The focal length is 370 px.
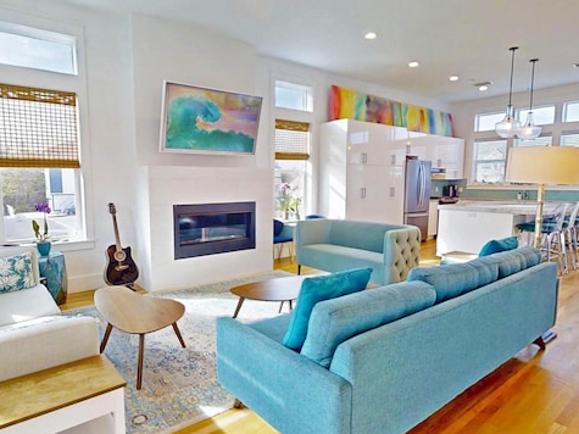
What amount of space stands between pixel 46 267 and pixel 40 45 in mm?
2325

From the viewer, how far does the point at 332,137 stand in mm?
6304

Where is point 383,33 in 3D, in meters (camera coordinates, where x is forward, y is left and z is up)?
(4.75, -1.13, 2.26)

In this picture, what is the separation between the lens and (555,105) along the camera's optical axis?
791cm

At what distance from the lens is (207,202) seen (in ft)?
14.7

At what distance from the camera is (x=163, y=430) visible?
1.89m

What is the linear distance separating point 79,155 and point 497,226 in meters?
5.59

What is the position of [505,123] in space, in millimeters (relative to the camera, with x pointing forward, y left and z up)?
(5431, -2901, 1267)

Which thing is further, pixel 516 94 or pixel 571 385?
pixel 516 94

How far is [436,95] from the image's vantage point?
8.34 metres

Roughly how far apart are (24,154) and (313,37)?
3.63m

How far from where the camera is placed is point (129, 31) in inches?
157

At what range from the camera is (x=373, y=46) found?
5207mm

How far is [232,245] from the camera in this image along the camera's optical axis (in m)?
4.81

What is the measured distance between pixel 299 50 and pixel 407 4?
5.45ft

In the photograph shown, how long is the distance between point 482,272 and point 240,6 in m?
3.36

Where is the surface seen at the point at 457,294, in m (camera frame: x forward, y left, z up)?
(2.15, -0.91, -0.42)

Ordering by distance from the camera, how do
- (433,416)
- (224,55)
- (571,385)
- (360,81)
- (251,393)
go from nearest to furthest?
(251,393)
(433,416)
(571,385)
(224,55)
(360,81)

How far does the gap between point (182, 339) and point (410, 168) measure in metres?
5.91

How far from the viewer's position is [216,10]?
12.9 ft

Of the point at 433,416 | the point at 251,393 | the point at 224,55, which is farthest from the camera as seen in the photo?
the point at 224,55

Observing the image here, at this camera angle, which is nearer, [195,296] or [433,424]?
[433,424]
